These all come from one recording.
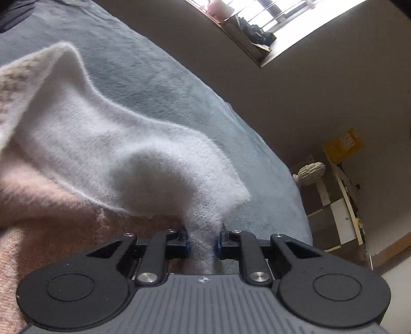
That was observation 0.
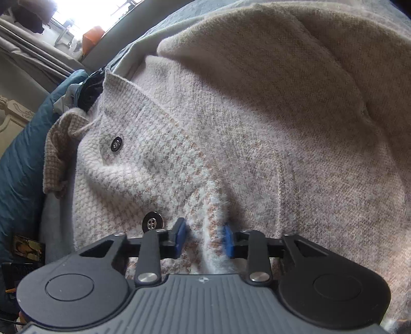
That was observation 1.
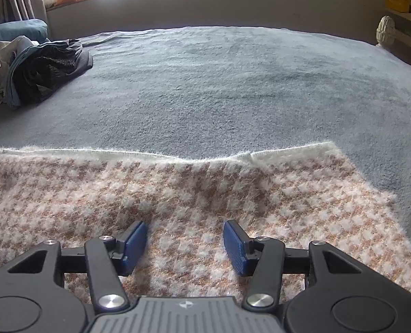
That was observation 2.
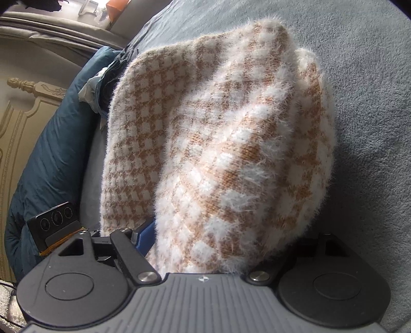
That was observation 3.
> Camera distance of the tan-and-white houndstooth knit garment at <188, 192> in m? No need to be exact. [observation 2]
It's about 0.17 m away.
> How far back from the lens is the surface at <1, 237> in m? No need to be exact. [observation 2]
The camera is 0.13 m from the surface at <1, 237>.
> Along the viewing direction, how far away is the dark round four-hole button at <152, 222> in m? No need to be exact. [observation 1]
Approximately 0.17 m.
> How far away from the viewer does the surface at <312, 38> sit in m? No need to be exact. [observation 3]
Somewhere near 0.15 m.
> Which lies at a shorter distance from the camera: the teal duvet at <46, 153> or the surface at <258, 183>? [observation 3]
The surface at <258, 183>.
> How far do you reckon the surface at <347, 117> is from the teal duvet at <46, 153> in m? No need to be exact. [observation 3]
~0.99 m
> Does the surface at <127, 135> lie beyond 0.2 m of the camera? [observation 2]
yes
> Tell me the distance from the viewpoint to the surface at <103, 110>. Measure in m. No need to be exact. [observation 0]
Maybe 0.18 m.
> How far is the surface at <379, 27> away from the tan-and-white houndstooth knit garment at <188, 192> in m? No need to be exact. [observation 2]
About 1.10 m.
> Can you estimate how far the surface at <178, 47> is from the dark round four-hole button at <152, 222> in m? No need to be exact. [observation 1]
0.23 m or so.
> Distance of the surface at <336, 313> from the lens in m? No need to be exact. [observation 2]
Depth: 0.05 m.
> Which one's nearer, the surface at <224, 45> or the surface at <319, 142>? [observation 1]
The surface at <319, 142>, by the look of it.
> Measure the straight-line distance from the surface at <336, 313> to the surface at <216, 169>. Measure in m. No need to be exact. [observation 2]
Estimated: 0.14 m.
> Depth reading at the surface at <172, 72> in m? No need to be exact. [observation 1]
Somewhere near 0.29 m.
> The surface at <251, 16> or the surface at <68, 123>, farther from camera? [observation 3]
The surface at <68, 123> is farther.
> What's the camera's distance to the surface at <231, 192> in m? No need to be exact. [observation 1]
The depth is 0.15 m.
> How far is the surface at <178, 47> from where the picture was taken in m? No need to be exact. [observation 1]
The camera is 0.22 m from the surface at <178, 47>.
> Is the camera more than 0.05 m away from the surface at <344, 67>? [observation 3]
yes
